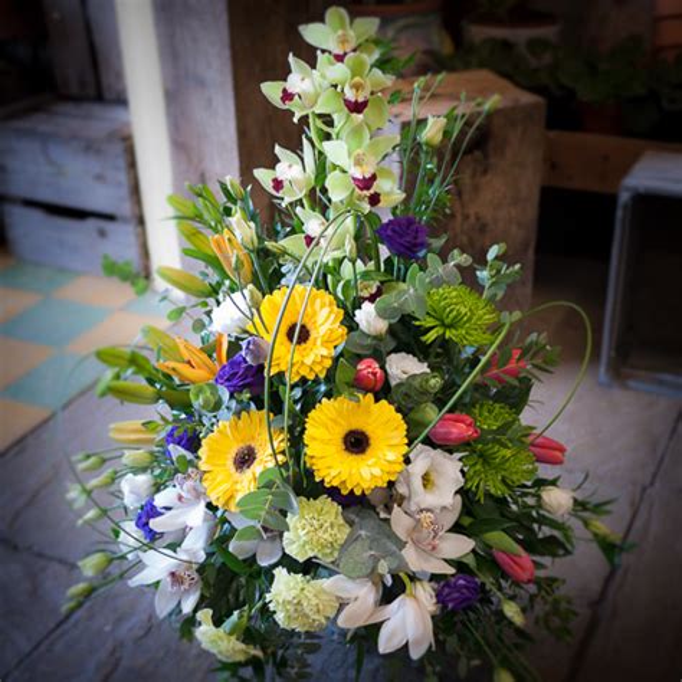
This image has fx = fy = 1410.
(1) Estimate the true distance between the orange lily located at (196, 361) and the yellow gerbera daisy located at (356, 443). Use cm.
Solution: My estimate is 20.0 cm.
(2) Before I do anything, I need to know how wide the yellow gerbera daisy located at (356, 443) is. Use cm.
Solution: Just about 10.2 cm.
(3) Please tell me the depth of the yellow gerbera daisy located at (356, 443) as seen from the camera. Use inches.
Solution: Looks like 55.6 in.
